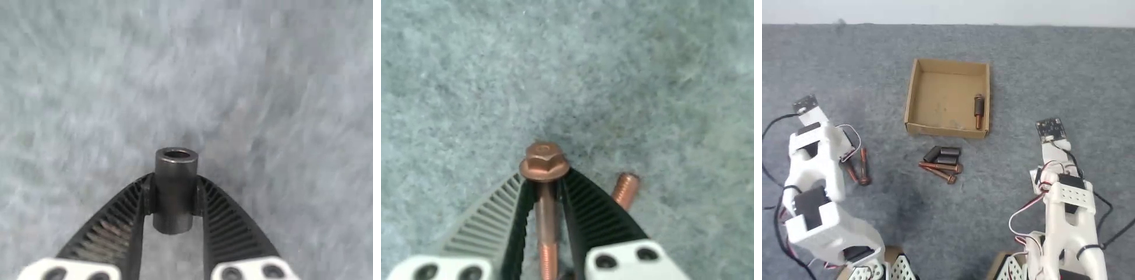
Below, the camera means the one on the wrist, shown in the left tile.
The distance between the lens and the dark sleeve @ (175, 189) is 10.8 cm.
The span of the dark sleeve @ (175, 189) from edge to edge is 1.7 cm.
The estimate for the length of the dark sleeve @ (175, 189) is 3.8 cm.
